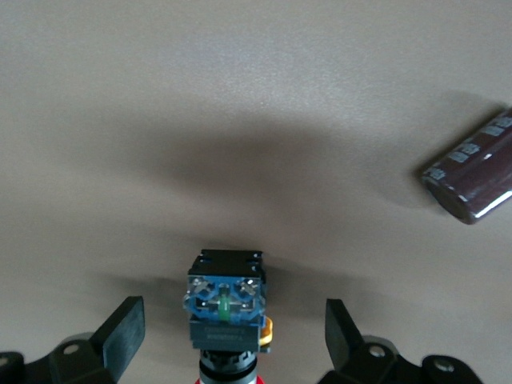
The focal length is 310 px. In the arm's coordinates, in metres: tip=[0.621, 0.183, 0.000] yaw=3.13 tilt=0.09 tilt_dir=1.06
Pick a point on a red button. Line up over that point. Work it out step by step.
Red button: pixel (226, 316)
Where the gripper would land: (237, 305)
Error right in the picture ~ -0.002 m
Error up in the picture ~ 0.010 m, after correcting for the viewing angle (in raw pixels, the point is below the landing spot)
Picture right, in the arm's axes = (cos(yaw), sin(yaw)) = (cos(3.13), sin(3.13)) = (-1.000, 0.012)
Picture up, in the arm's axes = (-sin(yaw), cos(yaw)) = (-0.012, -1.000)
Move = error right * picture right + error up * picture up = -0.002 * (-1.000, 0.012) + 0.010 * (-0.012, -1.000) = (0.002, -0.010) m
Target = tip + move = (0.621, 0.183) + (0.002, -0.010) = (0.623, 0.173) m
Length of the move = sqrt(0.002**2 + (-0.010)**2) = 0.010 m
Lined up before moving (within 0.02 m)? 0.010 < 0.02, so yes
